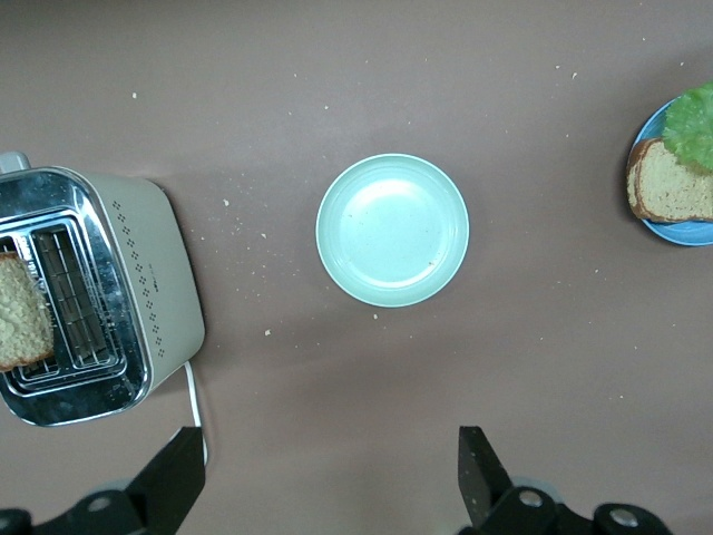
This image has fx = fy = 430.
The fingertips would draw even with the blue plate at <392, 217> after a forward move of 42 cm.
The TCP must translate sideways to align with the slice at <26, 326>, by 31 cm to the left.
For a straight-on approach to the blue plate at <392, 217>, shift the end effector 5 cm to the right and 10 cm up.
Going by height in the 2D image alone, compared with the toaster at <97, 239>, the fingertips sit lower.
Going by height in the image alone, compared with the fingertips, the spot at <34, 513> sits lower.
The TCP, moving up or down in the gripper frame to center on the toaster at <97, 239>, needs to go 7 cm up.
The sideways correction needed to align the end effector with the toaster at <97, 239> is 24 cm to the left.
